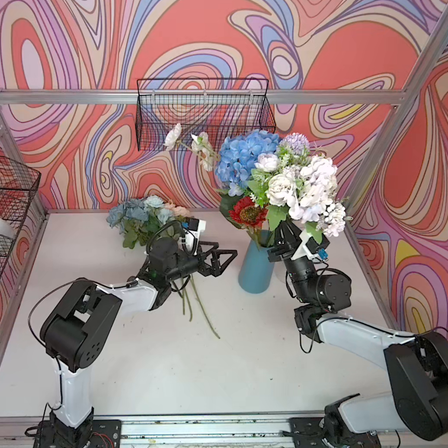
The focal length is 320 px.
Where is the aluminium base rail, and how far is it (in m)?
(194, 444), 0.738 m
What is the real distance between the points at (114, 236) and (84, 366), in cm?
63.2
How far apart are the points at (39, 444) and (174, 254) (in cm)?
53.5
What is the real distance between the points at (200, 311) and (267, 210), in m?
0.446
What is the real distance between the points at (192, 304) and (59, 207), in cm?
68.2
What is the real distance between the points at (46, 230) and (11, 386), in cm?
55.1
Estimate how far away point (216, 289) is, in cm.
101.8
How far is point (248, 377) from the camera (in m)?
0.843
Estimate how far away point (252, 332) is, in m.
0.919
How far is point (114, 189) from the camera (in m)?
1.208
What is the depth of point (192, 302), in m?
0.982
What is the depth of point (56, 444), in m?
0.729
